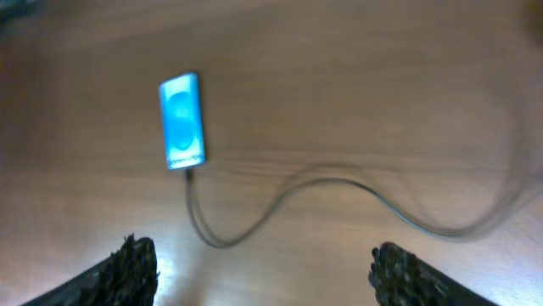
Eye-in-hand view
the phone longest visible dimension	159 mm.
